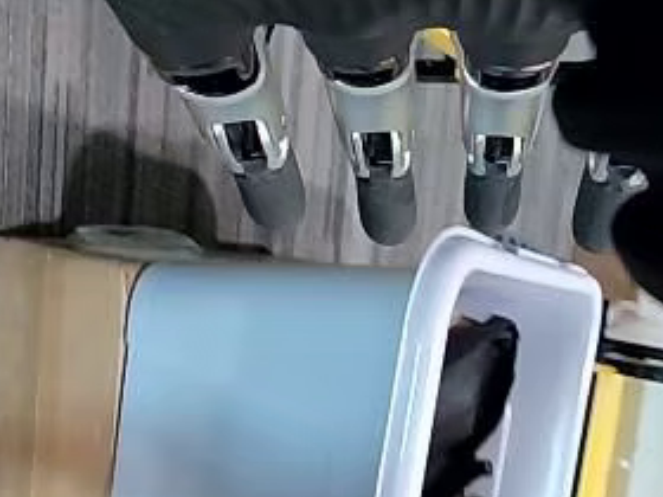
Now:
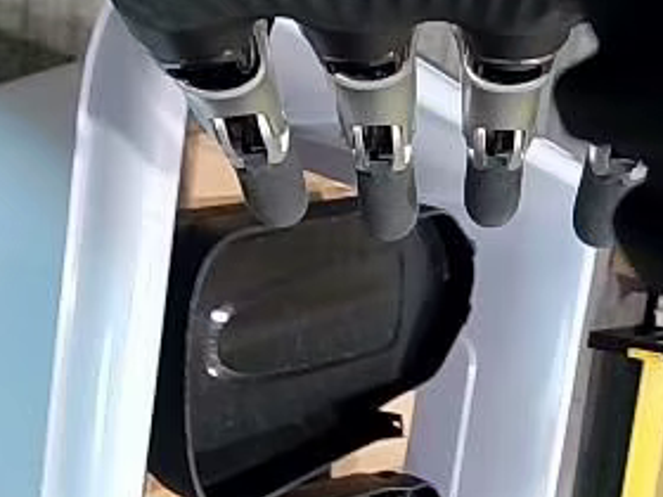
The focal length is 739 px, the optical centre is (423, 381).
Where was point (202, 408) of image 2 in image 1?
hidden
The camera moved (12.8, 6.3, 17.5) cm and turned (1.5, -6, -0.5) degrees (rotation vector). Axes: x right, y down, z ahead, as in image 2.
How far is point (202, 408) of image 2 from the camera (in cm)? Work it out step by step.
Match in image 1: hidden, so can't triangulate
Estimated depth ≈ 32.5 cm
